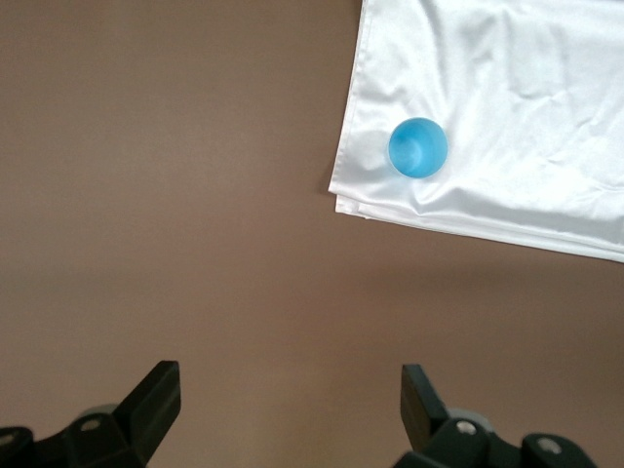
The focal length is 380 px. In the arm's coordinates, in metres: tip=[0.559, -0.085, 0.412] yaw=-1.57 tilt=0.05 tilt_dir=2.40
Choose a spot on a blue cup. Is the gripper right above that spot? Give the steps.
Blue cup: pixel (418, 148)
Spot straight below the gripper: (317, 245)
Offset right in the picture ≈ 0.134 m
Offset up in the picture ≈ 0.133 m
Picture right, in the arm's axes = (cos(yaw), sin(yaw)) = (cos(-1.57), sin(-1.57)) = (0.001, -1.000)
Picture up, in the arm's axes = (-sin(yaw), cos(yaw)) = (1.000, 0.001)
Move = offset right × picture right + offset up × picture up = 0.134 × (0.001, -1.000) + 0.133 × (1.000, 0.001) = (0.133, -0.134) m
New position = tip + move = (0.559, -0.085) + (0.133, -0.134) = (0.692, -0.219) m
Distance to move = √(0.133² + (-0.134)²) = 0.189 m
Lined up (within 0.02 m)? 0.189 ≥ 0.02, so no
